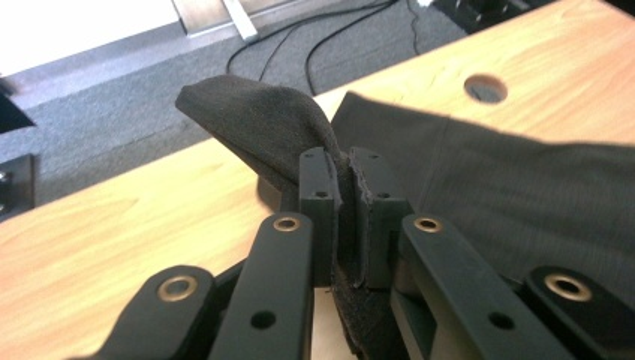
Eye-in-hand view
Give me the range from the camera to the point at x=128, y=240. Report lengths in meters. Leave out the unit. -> 0.307
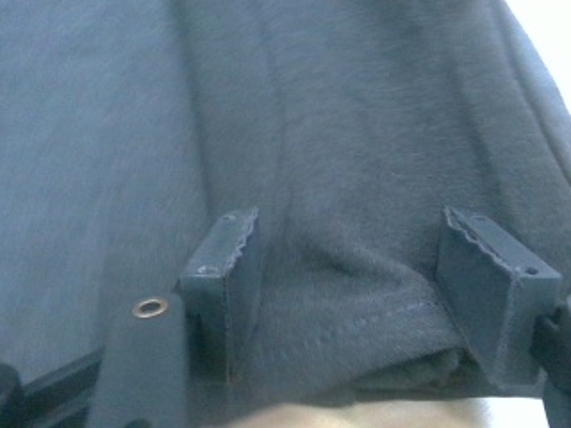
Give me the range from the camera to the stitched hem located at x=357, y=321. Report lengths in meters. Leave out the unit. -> 0.091
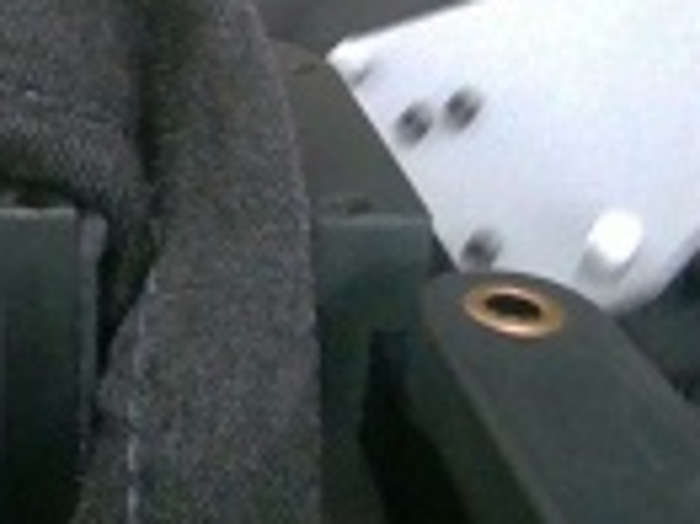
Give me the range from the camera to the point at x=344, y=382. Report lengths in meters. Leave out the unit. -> 0.094
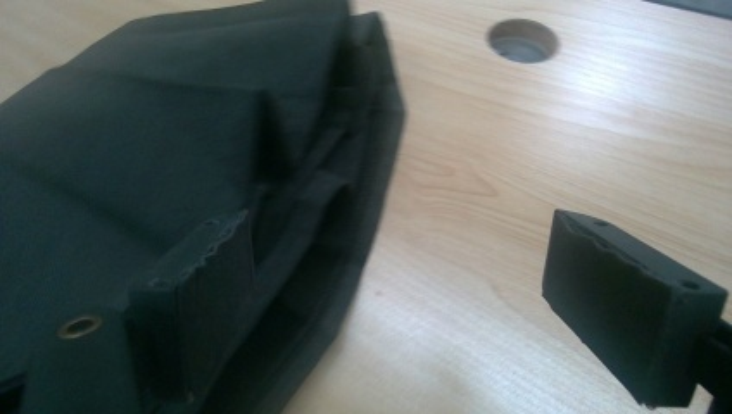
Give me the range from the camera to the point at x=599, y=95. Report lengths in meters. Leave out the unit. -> 0.236
